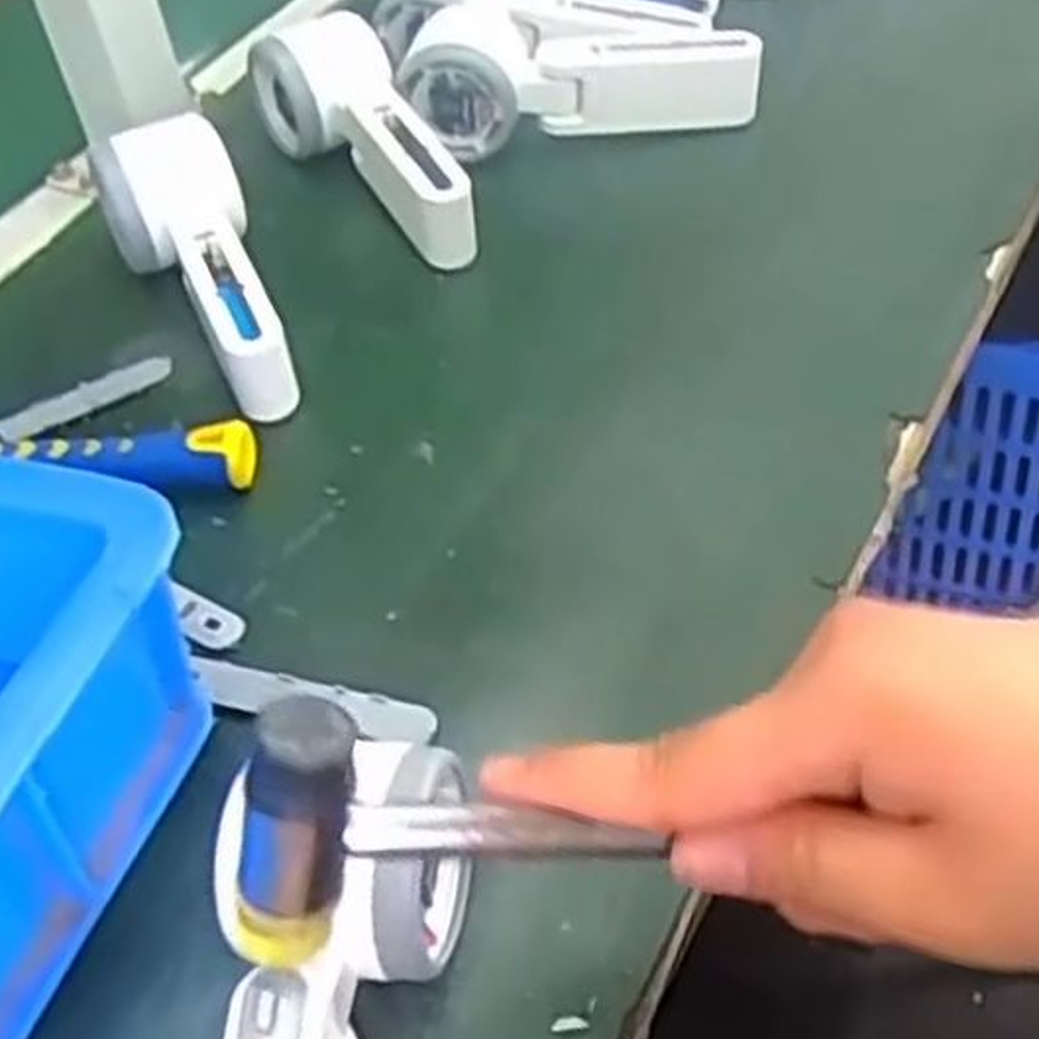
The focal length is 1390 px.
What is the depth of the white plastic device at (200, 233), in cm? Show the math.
Edges: (156, 121), (256, 423)
Physical span ≈ 13.0 cm
Span in the image = √((256 − 156)² + (423 − 121)²) = 318 px
Distance from the camera = focal length × physical span / span in the image = 1390 × 13.0 / 318 = 56.8 cm
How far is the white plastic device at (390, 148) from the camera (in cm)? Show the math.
Edges: (284, 26), (445, 272)
Physical span ≈ 13.3 cm
Span in the image = √((445 − 284)² + (272 − 26)²) = 294 px
Distance from the camera = focal length × physical span / span in the image = 1390 × 13.3 / 294 = 62.9 cm
